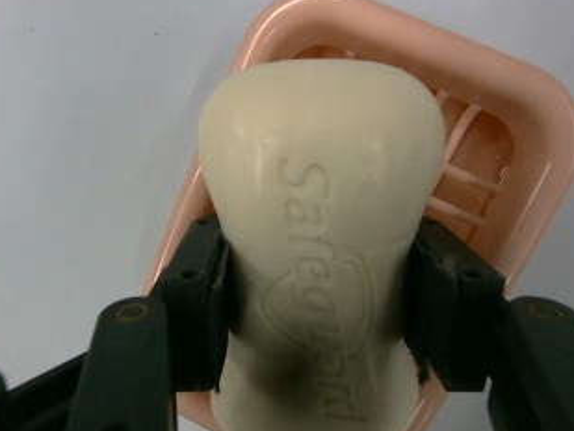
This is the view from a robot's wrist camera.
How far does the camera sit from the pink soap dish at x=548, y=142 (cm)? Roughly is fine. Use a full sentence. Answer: From the viewpoint of this photo, the pink soap dish at x=548, y=142 is 9 cm away.
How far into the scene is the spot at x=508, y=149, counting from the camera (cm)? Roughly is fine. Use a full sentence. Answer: The camera sees the spot at x=508, y=149 at a depth of 11 cm.
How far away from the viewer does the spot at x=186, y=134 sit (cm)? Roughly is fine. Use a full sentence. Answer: The spot at x=186, y=134 lies at roughly 14 cm from the camera.
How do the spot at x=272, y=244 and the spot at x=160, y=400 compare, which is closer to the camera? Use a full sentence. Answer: Of the spot at x=272, y=244 and the spot at x=160, y=400, the lower depth value goes to the spot at x=160, y=400.
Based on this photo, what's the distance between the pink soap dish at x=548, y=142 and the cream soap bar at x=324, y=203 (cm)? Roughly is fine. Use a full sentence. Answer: The cream soap bar at x=324, y=203 lies at a distance from the pink soap dish at x=548, y=142 of about 6 cm.
